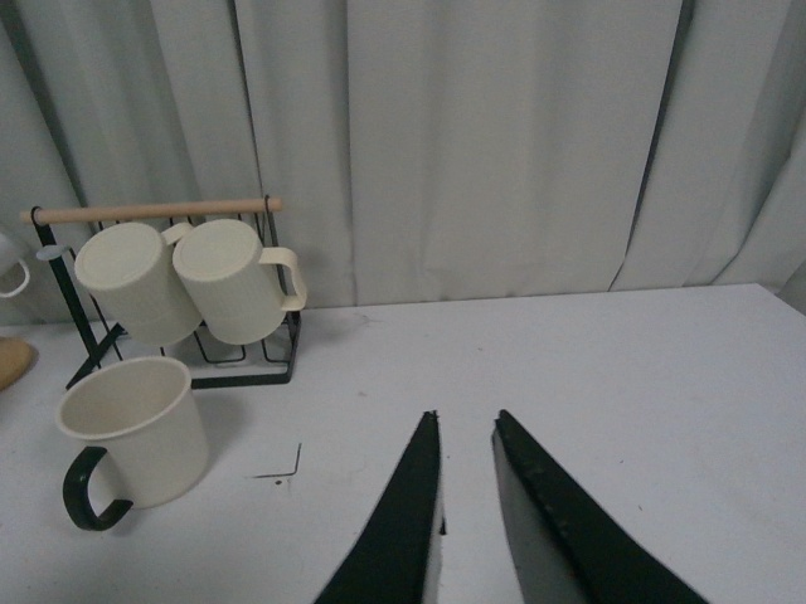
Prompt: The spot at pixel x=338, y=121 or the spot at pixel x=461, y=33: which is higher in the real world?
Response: It's the spot at pixel x=461, y=33.

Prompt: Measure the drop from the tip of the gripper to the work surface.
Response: I'd estimate 10.4 in.

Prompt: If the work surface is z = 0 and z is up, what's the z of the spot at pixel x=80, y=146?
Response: Its height is 8.9 in.

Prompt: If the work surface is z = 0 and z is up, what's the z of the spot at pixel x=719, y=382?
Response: Its height is 0.0 in.

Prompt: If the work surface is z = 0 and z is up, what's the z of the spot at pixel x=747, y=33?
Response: Its height is 12.3 in.

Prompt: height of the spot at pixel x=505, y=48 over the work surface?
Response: It's 12.0 in up.

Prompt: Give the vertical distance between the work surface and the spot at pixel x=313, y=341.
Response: It's 0.0 in up.

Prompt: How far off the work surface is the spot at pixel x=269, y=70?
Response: Its height is 11.5 in.

